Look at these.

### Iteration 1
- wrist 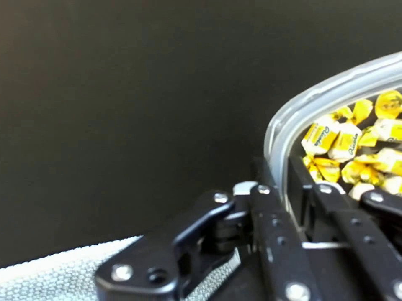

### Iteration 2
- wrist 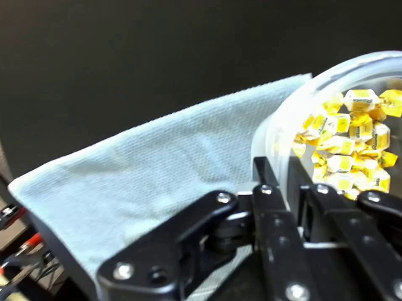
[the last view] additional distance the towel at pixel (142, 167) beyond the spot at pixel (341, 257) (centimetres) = 30.5
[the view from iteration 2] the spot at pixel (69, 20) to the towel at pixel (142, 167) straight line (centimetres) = 18.2
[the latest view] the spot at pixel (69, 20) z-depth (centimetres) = 33.7
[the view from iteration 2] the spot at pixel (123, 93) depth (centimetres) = 35.8
